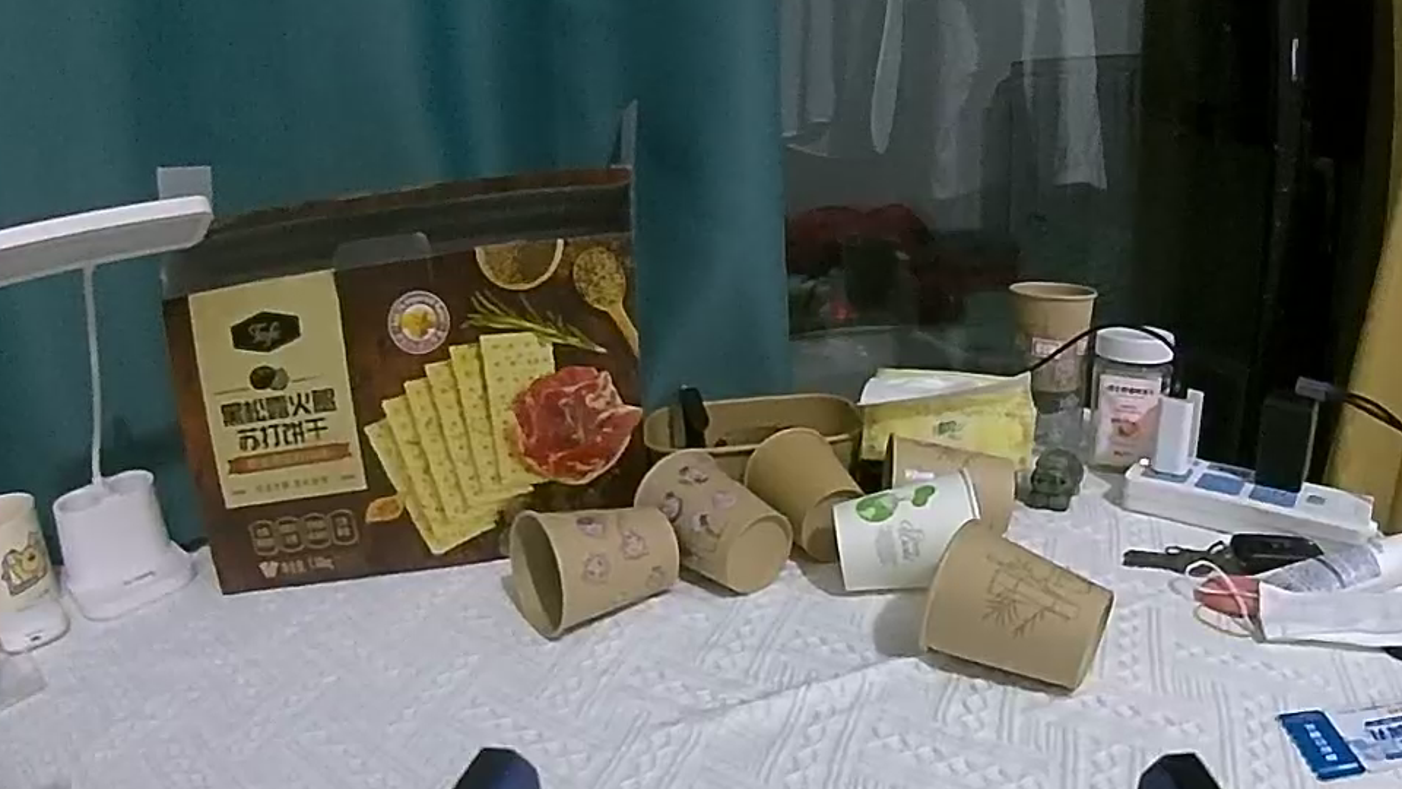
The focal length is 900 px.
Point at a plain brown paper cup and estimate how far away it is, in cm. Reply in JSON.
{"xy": [912, 456], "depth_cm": 59.7}
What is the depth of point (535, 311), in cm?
55.8
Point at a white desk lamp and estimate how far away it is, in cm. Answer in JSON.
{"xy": [117, 548], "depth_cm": 52.4}
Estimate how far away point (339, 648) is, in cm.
49.2
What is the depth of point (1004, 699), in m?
0.452
